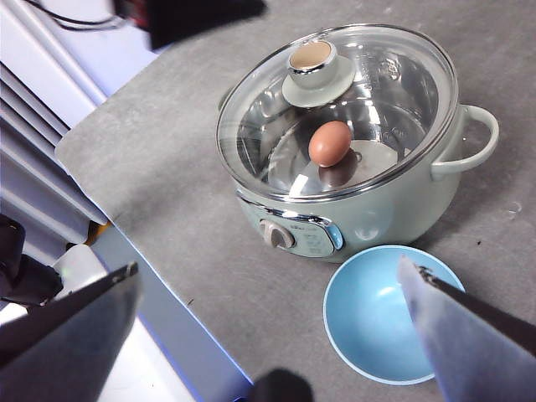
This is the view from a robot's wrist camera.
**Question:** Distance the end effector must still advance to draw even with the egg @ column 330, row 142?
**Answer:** Approximately 0.297 m.

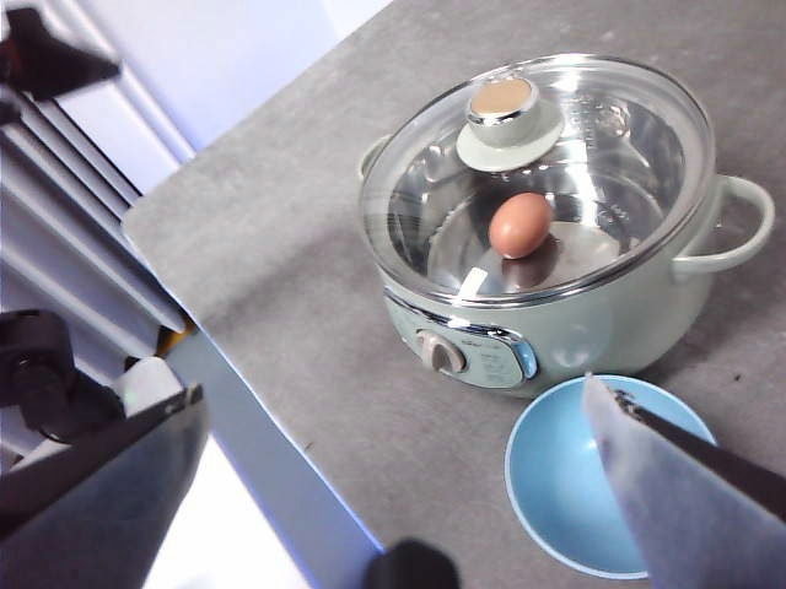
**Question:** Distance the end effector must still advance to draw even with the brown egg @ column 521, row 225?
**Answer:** Approximately 0.297 m.

